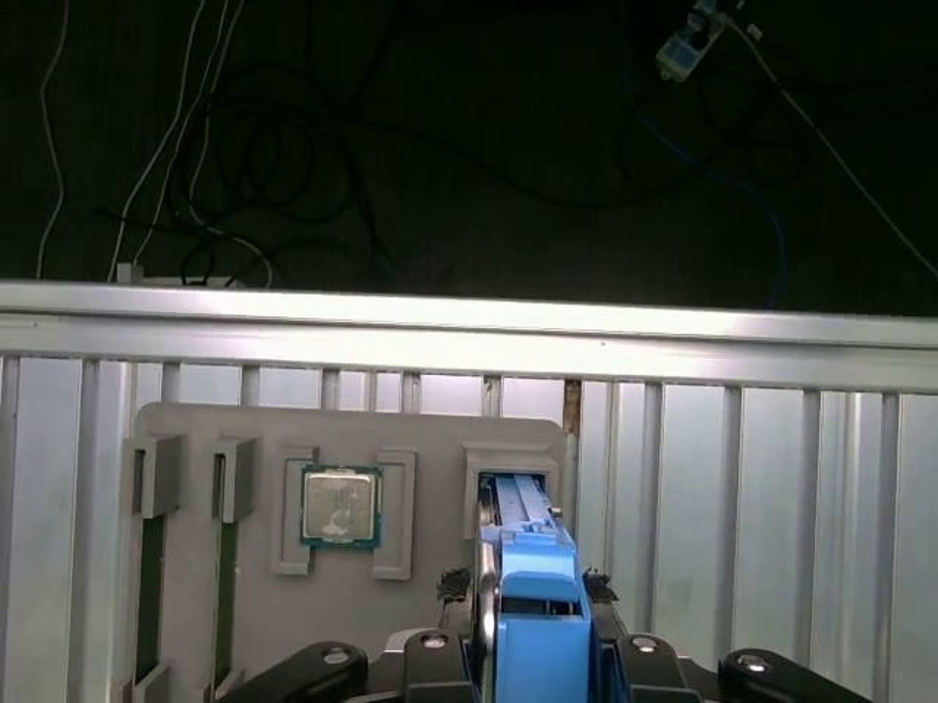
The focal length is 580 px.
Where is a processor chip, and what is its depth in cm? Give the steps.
Pixel: (340, 507)
Edges: (339, 546), (341, 467)
Size in the image = sqrt((341 - 339)**2 + (546 - 467)**2) = 79 px
Real size ~ 3.7 cm
Depth = focal length * real size / size in the image = 580 * 3.7 / 79 = 27.2 cm
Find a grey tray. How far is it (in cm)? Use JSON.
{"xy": [222, 425], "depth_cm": 27.6}
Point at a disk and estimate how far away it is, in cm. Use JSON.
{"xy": [526, 535], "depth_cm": 15.2}
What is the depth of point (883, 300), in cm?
112.3
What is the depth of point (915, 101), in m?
1.12
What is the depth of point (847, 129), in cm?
112.2
